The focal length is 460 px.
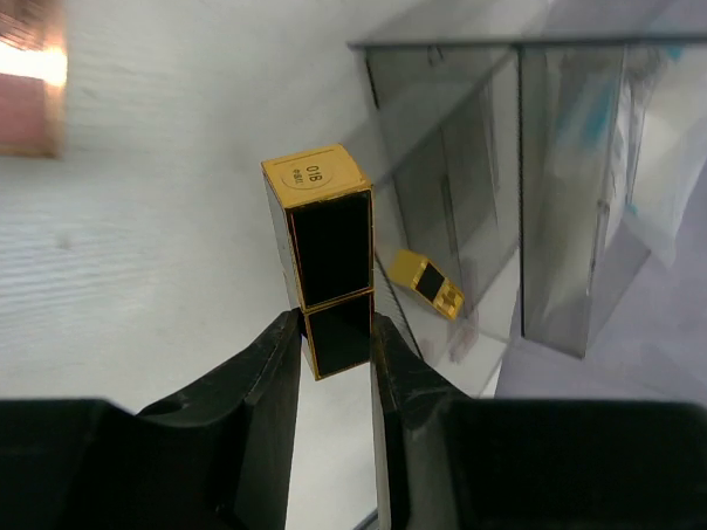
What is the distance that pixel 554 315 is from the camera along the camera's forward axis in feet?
1.265

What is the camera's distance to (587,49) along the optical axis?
232mm

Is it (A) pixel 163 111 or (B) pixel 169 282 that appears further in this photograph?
(B) pixel 169 282

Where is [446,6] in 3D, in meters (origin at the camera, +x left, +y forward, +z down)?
(-0.074, 0.367, -0.206)

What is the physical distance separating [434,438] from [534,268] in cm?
34.8

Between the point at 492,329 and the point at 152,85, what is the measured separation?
0.550 m

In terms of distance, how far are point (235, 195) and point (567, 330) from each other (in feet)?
0.964

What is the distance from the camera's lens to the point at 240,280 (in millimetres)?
279

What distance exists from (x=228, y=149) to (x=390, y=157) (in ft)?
0.477

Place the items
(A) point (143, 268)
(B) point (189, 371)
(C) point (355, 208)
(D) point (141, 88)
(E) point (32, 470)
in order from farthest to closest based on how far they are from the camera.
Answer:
1. (B) point (189, 371)
2. (A) point (143, 268)
3. (D) point (141, 88)
4. (C) point (355, 208)
5. (E) point (32, 470)

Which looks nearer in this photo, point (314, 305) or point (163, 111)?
point (314, 305)

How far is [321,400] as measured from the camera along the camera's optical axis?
37.8 cm

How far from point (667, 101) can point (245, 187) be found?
0.947 feet

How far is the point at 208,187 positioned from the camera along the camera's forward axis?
0.246 metres

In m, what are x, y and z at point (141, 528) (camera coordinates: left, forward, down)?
(0.022, 0.046, 0.027)

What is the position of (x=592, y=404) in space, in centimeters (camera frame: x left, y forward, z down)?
(-1.8, 3.4, 1.0)

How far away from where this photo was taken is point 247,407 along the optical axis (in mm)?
74

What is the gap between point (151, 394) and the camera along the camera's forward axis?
25.2cm

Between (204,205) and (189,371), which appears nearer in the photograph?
(204,205)

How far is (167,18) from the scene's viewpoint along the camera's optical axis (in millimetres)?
208

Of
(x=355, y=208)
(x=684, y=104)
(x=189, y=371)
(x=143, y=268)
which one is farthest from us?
(x=684, y=104)

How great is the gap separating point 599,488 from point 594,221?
0.990 ft

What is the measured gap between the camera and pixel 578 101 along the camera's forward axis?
0.825ft
